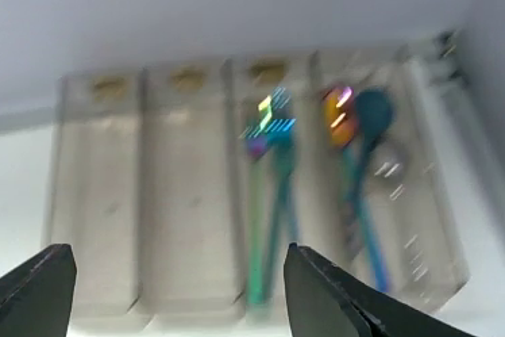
(1) How far left or right of the fingertips is the silver spoon @ (x=389, y=160)?
A. right 191 mm B. left 191 mm
Solution: A. right 191 mm
(2) Teleop check — nudging the hand 500 mm forward, would it still be short of the silver spoon @ (x=389, y=160)?
A. Yes B. No
Solution: B. No
